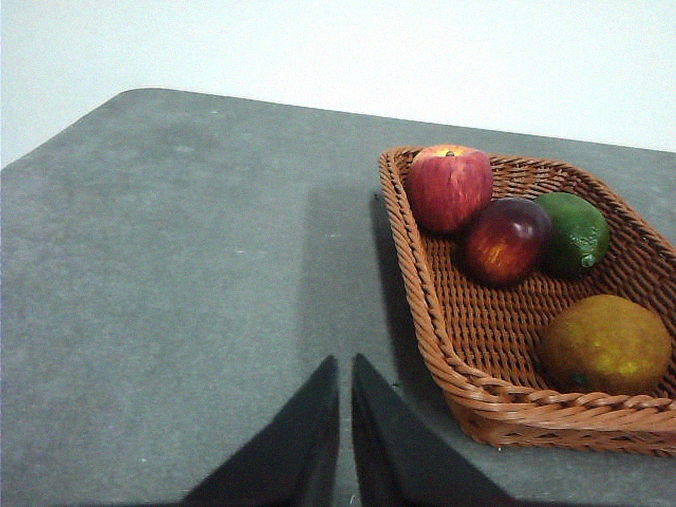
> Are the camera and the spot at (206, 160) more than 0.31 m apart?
yep
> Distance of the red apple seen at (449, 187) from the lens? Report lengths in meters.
about 0.370 m
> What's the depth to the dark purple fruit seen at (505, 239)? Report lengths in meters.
about 0.328 m
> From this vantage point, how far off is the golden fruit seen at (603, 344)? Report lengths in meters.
about 0.250 m
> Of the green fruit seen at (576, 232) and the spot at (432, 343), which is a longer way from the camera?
the green fruit seen at (576, 232)
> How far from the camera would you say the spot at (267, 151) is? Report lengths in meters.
about 0.558 m
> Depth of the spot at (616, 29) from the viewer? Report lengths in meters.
about 0.663 m
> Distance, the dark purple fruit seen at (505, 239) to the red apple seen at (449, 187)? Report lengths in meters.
about 0.066 m
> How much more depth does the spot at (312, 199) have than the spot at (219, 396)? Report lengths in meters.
about 0.211 m
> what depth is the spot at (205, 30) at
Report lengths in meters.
about 0.656 m
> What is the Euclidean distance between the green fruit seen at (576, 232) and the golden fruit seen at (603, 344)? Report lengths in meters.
about 0.122 m
